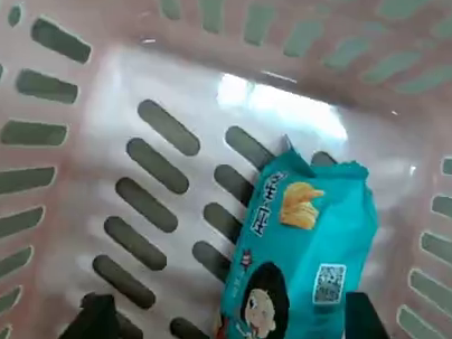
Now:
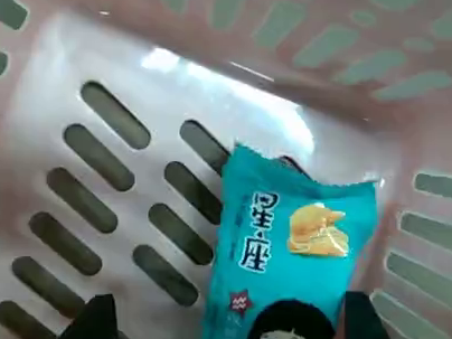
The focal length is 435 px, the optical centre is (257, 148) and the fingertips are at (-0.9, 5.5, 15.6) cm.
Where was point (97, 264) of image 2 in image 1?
[163, 260]
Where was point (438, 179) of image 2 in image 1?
out of view
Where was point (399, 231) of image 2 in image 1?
[431, 212]
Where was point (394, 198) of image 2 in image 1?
[425, 183]
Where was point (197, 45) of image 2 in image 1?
[236, 60]
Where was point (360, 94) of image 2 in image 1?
[387, 91]
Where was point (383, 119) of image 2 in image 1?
[410, 111]
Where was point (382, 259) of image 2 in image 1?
[416, 239]
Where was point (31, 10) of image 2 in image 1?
[94, 46]
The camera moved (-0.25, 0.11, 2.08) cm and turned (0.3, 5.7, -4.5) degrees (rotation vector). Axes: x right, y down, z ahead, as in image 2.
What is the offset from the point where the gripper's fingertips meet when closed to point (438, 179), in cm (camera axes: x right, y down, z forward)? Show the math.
In image 1: out of view, so can't triangulate
Estimated depth ~ 15.4 cm
Right of the camera = (x - centre x) * depth / focal length = (438 - 257) * 15.4 / 435 = 6.4 cm
Down from the camera = (y - centre y) * depth / focal length = (179 - 148) * 15.4 / 435 = 1.1 cm
Offset = (right, down, depth) - fingertips = (6.4, 1.1, 15.4) - (-0.9, 5.5, 15.6) = (7.3, -4.4, -0.2) cm
Between the fingers? no
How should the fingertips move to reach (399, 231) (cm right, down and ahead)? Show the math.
In image 1: (431, 212)
Lens distortion: small
Without the rotation = (431, 212) rotated by (-0.3, -5.7, 4.5) degrees = (377, 224)
Parallax in x = 377 - 399 = -22 px
Pixels from centre = 377 - 257 = 120 px
Depth = (focal length * move right - pixels from centre * move ahead) / parallax = (435 * (-0.25) - 120 * 2.08) / (-22) = (-108.75 - 249.6) / (-22) = -358.35 / (-22) = 16.3 cm
Right of the camera = (x - centre x) * depth / focal length = (399 - 257) * 16.3 / 435 = 5.3 cm
Down from the camera = (y - centre y) * depth / focal length = (231 - 148) * 16.3 / 435 = 3.1 cm
Offset = (right, down, depth) - fingertips = (5.3, 3.1, 16.3) - (-0.9, 5.5, 15.6) = (6.2, -2.4, 0.7) cm
Between the fingers? no
